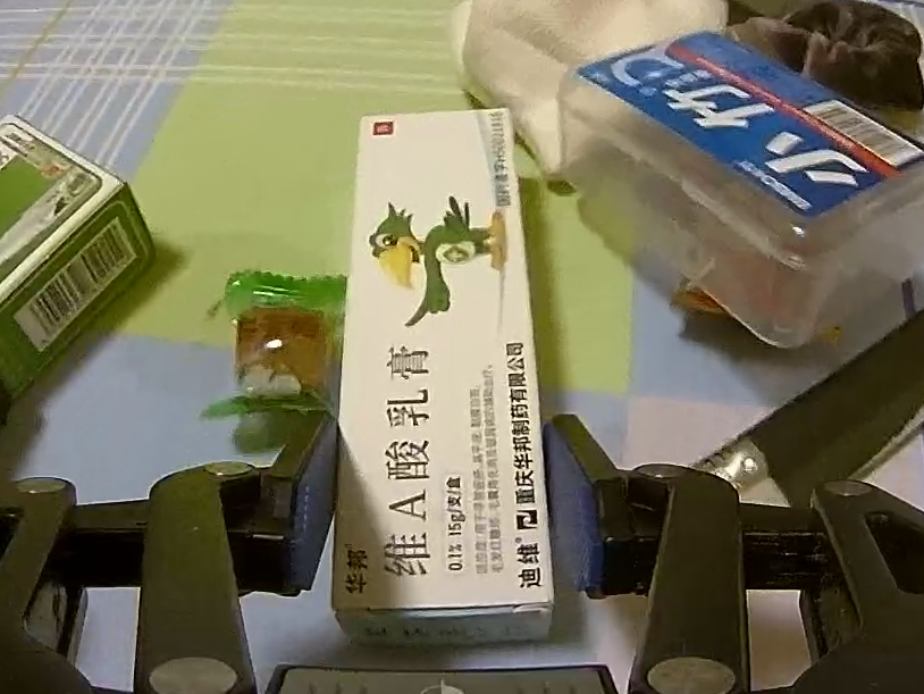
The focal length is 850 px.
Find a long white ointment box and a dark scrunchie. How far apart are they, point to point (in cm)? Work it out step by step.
Long white ointment box: pixel (444, 309), depth ≈ 15.6 cm
Dark scrunchie: pixel (853, 36), depth ≈ 21.9 cm
Gap across the image ≈ 13.6 cm
Depth gap = 21.9 - 15.6 = 6.3 cm
Straight-line distance = √(gap across the image² + depth gap²) = √(13.6² + 6.3²) = 15.0 cm
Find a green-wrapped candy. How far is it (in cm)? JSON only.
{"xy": [279, 343], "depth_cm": 19.0}
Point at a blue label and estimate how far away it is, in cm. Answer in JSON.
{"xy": [762, 173], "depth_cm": 16.0}
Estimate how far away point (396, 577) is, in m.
0.126
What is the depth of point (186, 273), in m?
0.222
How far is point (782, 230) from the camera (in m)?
0.153
